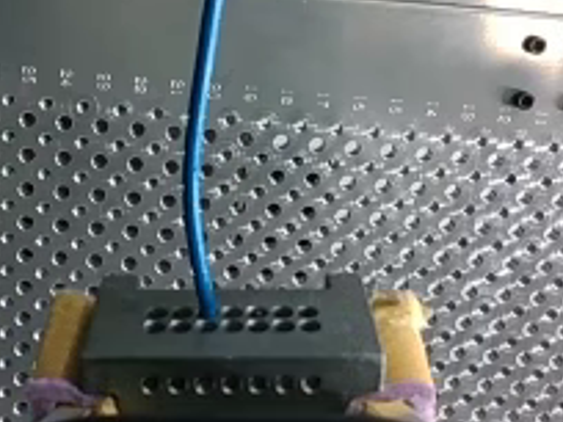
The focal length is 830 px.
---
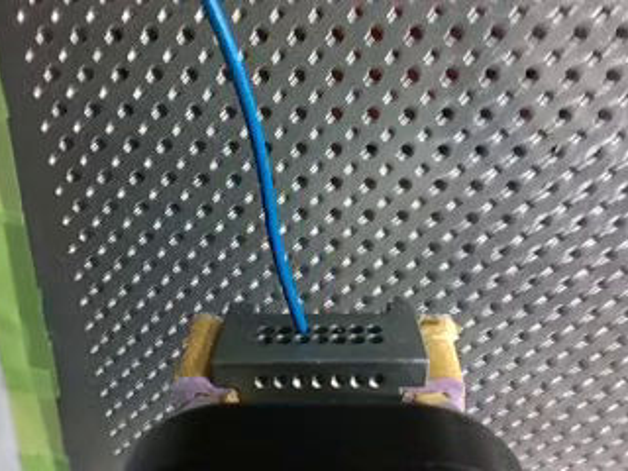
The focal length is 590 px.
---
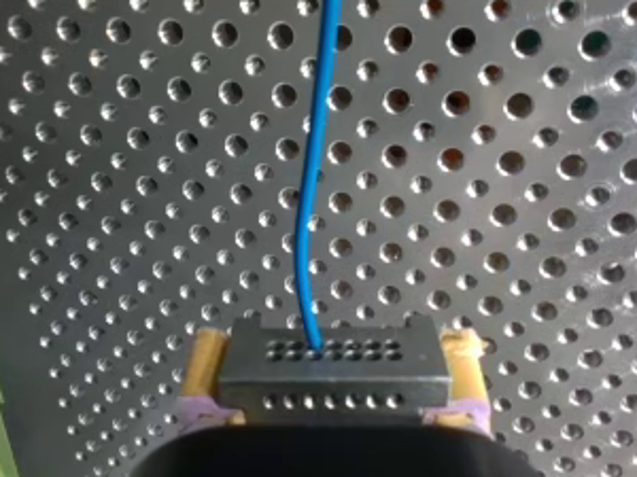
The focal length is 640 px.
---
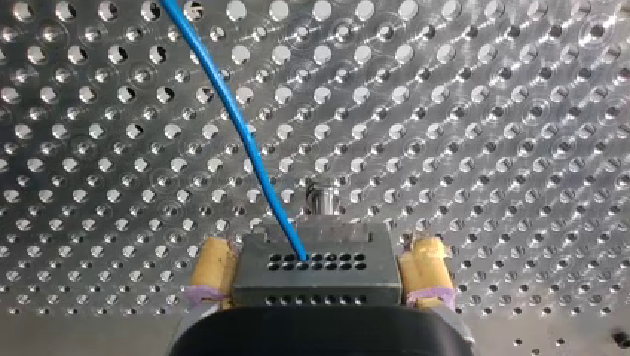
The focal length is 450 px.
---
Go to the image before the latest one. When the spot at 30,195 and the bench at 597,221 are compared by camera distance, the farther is the spot at 30,195.
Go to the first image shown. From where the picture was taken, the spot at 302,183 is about 46.8 cm away.
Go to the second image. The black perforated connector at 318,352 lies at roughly 10.9 cm from the camera.
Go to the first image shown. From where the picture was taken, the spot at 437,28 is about 44.7 cm away.
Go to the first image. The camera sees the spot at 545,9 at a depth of 44.9 cm.
